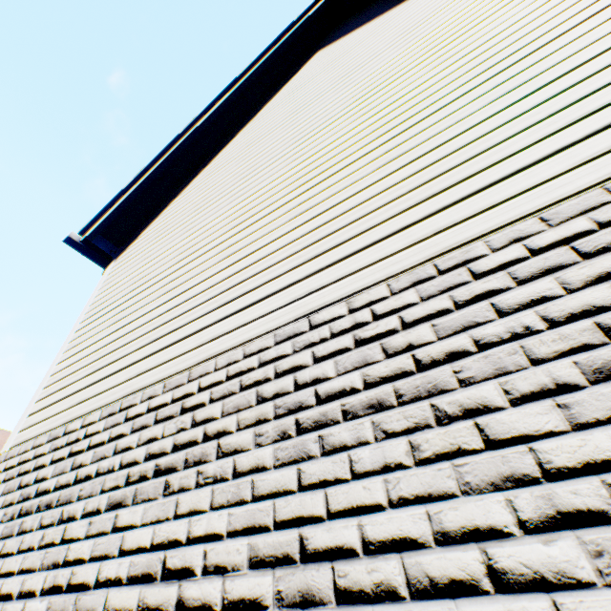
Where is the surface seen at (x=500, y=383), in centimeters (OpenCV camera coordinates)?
(73, 29, 115)

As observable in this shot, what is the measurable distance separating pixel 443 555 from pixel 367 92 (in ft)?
13.6

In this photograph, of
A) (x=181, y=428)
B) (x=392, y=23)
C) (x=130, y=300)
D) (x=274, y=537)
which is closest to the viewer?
(x=274, y=537)

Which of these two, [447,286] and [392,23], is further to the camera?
[392,23]

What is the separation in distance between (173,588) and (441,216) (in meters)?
2.31

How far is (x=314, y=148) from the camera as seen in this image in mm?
3398

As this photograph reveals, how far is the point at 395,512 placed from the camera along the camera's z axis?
3.58 feet

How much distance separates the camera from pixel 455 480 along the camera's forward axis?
1051 millimetres

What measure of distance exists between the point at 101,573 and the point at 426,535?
1737mm

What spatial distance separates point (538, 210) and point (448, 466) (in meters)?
1.26

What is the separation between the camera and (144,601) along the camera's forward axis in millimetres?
1402

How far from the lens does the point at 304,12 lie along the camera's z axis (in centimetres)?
615

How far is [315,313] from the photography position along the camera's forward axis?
189 cm

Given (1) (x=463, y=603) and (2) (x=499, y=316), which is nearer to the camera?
(1) (x=463, y=603)

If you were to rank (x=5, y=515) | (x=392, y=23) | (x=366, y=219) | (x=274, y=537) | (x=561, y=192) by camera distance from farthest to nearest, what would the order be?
(x=392, y=23) > (x=5, y=515) > (x=366, y=219) > (x=561, y=192) > (x=274, y=537)

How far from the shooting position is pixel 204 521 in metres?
1.47

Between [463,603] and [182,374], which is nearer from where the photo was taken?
[463,603]

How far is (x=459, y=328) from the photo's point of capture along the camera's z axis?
1.35 meters

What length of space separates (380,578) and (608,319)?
1.19 meters

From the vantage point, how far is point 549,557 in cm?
85

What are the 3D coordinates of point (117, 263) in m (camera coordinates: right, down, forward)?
(-3.09, -0.68, 5.04)

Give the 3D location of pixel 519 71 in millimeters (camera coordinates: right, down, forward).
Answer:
(1540, -1684, 2195)

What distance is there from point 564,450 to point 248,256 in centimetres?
243
